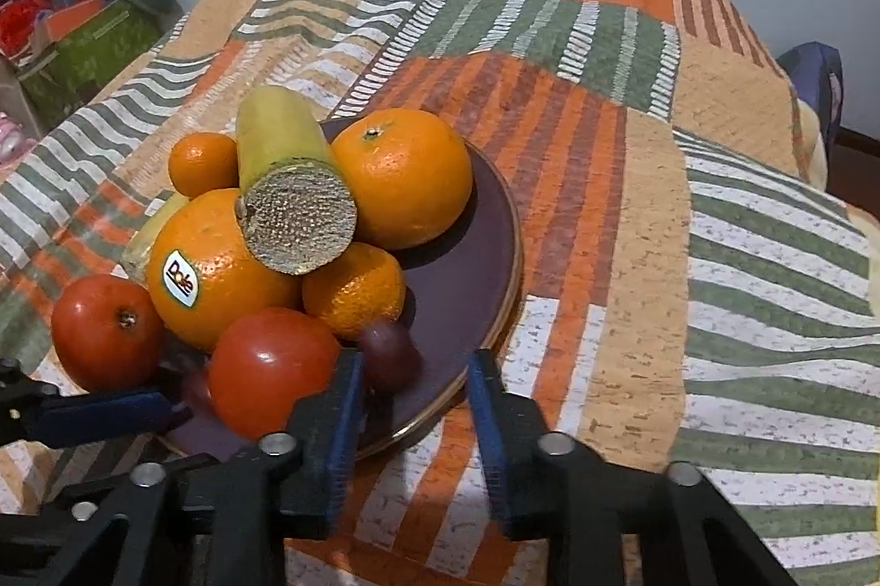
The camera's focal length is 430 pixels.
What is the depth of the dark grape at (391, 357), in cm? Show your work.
Real size ≈ 2.4 cm
Endpoints: (382, 319), (399, 391)
Size in the image = √((399 − 382)² + (391 − 319)²) = 74 px
Depth = focal length × real size / size in the image = 430 × 2.4 / 74 = 13.9 cm
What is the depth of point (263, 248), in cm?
11.9
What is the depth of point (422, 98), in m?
0.255
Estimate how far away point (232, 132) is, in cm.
25.9
